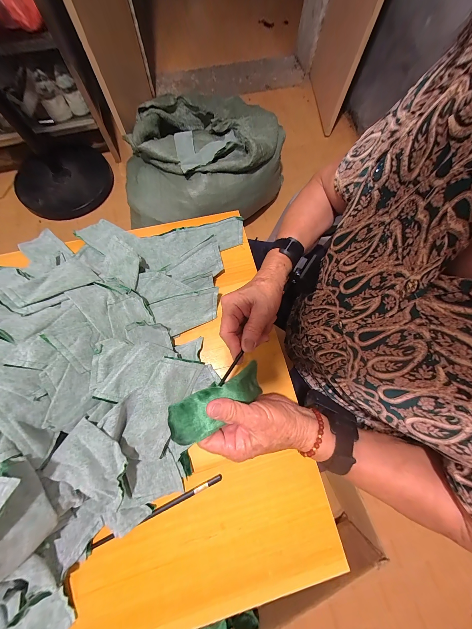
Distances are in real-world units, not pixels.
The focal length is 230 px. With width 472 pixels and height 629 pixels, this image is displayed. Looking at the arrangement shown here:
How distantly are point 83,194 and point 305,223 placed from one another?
1211mm

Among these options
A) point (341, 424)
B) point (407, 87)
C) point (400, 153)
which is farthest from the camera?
point (407, 87)

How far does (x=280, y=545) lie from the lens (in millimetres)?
305

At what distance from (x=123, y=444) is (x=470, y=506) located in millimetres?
367

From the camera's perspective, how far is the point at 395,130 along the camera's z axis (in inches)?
9.12

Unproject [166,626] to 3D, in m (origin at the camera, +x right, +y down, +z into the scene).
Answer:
(-0.084, 0.380, 0.275)

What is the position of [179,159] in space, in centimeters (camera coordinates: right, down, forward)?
(-19.7, -54.2, 79.1)

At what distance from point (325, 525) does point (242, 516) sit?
11.5 centimetres

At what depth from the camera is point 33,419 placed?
0.836ft

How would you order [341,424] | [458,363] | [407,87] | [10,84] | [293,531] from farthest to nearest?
[407,87]
[10,84]
[293,531]
[341,424]
[458,363]

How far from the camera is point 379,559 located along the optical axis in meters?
0.558

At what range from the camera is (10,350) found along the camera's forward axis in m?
0.258

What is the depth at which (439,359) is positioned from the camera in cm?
18.6

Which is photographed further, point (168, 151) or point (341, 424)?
point (168, 151)

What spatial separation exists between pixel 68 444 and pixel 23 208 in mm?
1276

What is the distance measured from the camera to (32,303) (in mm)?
303

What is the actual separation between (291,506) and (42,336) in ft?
1.298

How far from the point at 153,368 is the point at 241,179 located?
0.778m

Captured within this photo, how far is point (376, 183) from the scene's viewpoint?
24.3 cm

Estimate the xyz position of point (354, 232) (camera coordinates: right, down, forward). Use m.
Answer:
(0.147, -0.102, 0.280)

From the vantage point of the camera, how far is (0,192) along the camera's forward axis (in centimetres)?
105.3

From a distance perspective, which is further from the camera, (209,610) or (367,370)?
(209,610)

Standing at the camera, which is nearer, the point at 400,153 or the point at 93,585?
the point at 400,153
